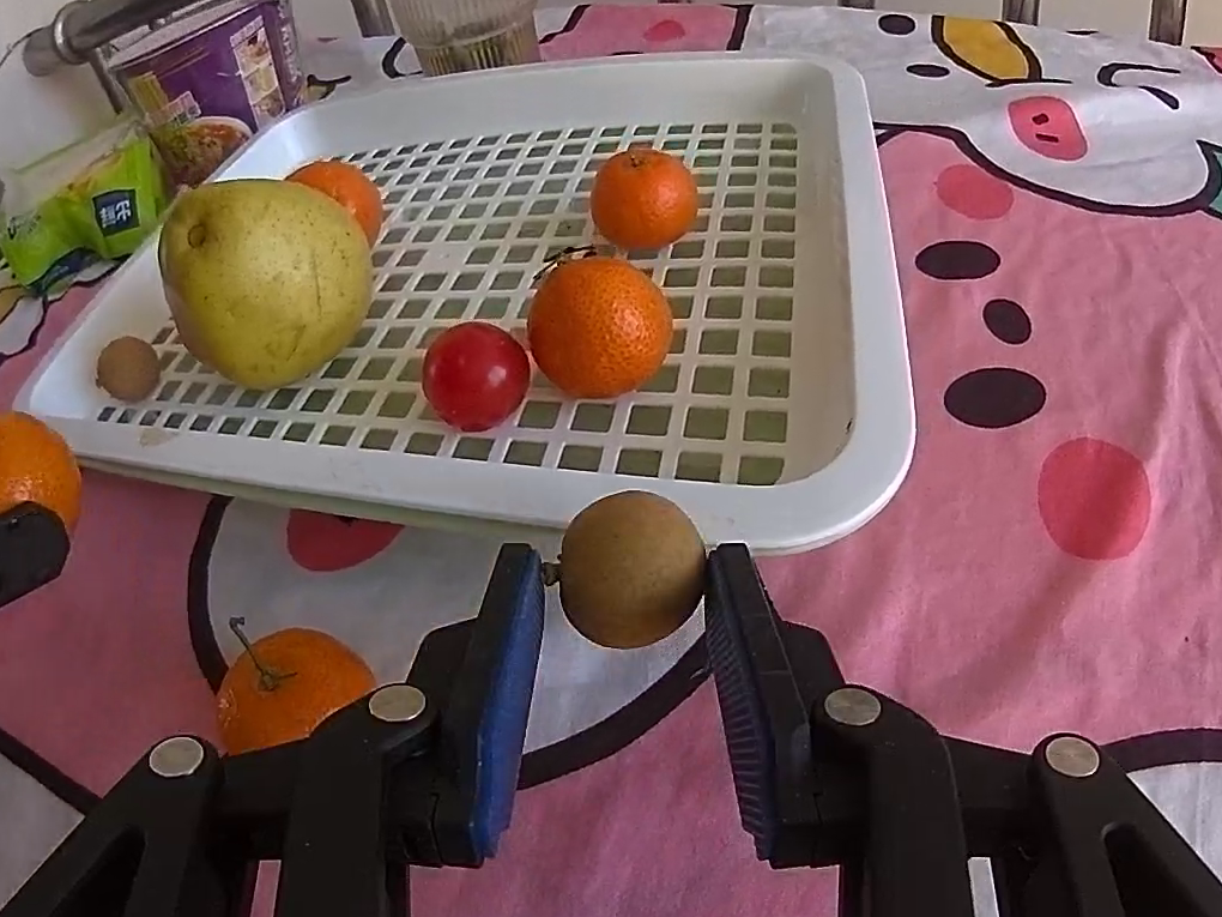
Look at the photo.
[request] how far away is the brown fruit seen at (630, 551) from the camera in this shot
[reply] 11.4 cm
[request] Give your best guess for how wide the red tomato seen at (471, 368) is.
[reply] 2.9 cm
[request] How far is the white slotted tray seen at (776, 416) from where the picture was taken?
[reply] 19.3 cm
